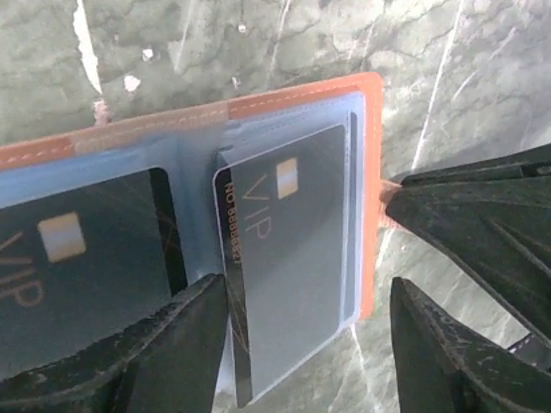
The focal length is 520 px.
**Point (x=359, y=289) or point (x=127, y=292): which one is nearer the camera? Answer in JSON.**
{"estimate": "point (x=127, y=292)"}

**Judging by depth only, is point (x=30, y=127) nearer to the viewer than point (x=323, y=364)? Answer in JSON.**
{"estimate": true}

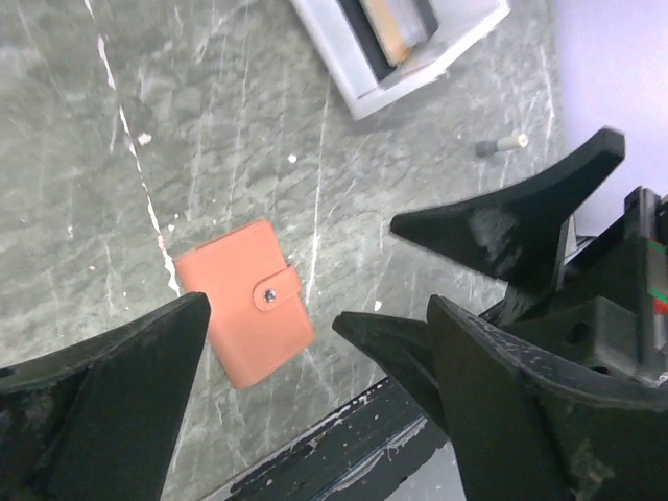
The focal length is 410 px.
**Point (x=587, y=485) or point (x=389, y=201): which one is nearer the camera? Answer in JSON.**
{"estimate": "point (x=587, y=485)"}

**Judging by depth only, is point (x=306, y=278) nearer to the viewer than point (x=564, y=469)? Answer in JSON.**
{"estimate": false}

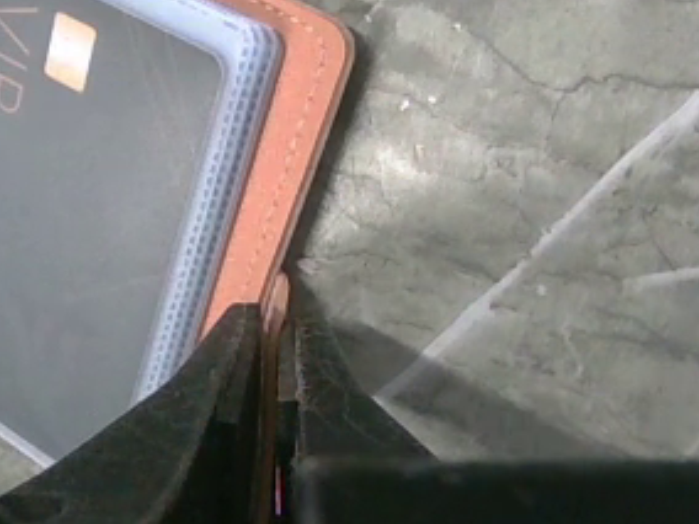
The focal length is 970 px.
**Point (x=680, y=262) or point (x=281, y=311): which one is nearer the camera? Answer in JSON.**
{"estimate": "point (x=680, y=262)"}

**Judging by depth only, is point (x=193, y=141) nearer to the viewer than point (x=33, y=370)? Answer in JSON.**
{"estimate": true}

